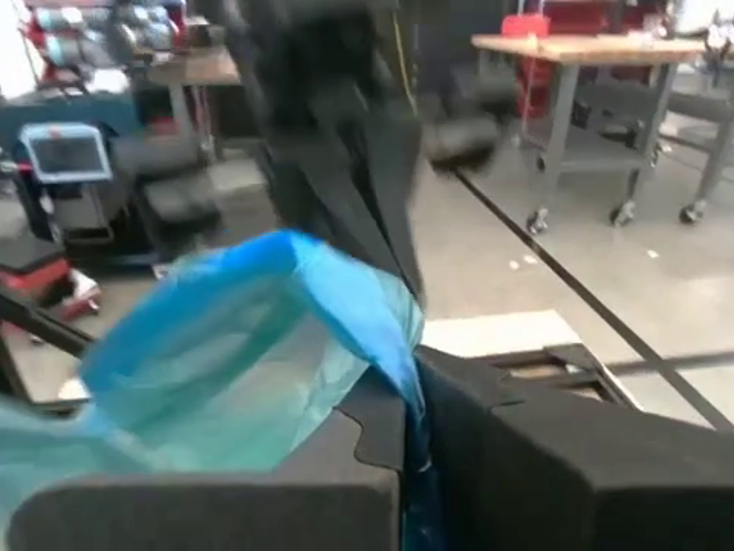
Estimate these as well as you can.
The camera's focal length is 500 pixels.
the point at column 407, row 424 depth from viewpoint (m) ... 0.08
distance from camera to the point at column 389, row 430 (m) ... 0.07
range to the point at column 727, row 129 (m) ... 2.87
point-to-point distance the point at column 407, row 424–the point at column 607, row 150 (m) ... 3.47
the point at column 676, row 175 vs the point at column 629, row 250 farther ... point at column 676, row 175
deeper object, the point at column 707, row 331 vs the point at column 607, row 150 ... point at column 607, row 150
